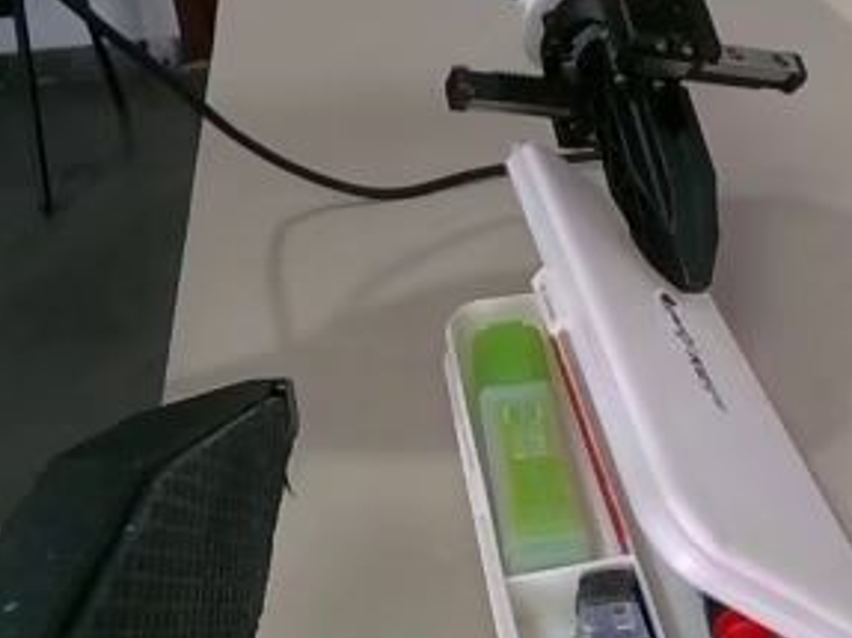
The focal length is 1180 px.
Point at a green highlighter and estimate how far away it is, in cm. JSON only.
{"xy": [529, 446], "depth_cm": 35.9}
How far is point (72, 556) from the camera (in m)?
0.066
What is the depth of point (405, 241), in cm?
49.5
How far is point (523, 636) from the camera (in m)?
0.306
